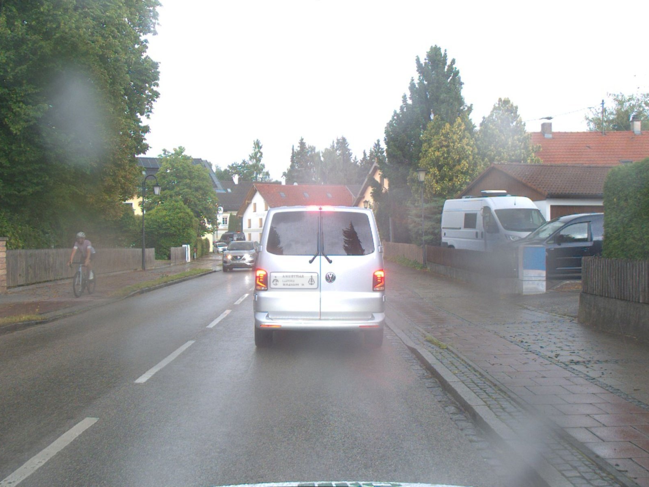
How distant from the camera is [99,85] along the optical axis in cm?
2010

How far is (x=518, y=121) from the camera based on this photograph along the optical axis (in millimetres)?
31185

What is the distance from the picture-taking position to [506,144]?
31.5 metres

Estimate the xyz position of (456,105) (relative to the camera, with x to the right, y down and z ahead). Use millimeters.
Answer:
(6419, -6380, 31852)

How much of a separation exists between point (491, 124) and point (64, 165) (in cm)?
2109

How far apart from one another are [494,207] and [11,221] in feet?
50.2

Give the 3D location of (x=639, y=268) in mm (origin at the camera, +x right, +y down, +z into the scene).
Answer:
(4545, 337, 9521)

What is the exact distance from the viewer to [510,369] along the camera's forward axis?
7312mm

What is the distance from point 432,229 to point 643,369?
22096 millimetres

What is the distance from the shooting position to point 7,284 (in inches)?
698

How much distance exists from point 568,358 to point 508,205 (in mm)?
15420

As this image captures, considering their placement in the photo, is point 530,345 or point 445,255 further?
point 445,255

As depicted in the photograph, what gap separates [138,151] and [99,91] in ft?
21.2

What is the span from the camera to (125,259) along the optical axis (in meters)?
30.1

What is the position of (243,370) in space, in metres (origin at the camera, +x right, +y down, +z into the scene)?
(-1.00, 1.49, 8.06)

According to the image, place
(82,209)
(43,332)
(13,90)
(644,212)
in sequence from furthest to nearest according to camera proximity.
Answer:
(82,209)
(13,90)
(43,332)
(644,212)

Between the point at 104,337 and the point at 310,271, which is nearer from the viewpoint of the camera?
the point at 310,271

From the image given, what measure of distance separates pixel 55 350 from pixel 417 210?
85.3 feet

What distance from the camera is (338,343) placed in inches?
337

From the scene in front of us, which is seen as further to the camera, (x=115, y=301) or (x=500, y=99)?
(x=500, y=99)

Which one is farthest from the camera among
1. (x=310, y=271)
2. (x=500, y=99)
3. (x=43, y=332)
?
(x=500, y=99)

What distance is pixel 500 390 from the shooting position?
6.30 meters

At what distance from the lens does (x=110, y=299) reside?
57.3 feet
